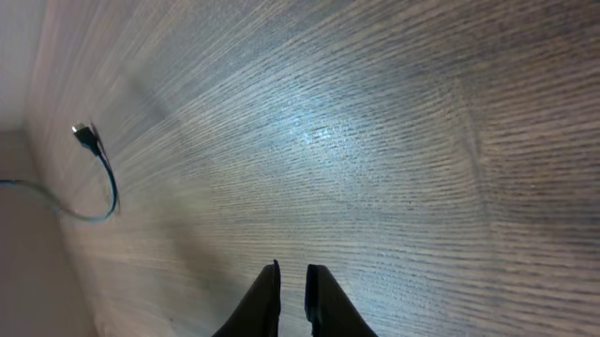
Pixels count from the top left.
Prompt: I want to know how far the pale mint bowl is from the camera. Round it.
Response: pale mint bowl not found

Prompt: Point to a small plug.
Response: column 89, row 136

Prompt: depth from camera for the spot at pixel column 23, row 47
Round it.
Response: approximately 0.49 m

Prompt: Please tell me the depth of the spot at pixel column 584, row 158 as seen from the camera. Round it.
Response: approximately 0.09 m

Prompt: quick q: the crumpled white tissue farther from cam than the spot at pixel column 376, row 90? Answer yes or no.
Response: not in frame

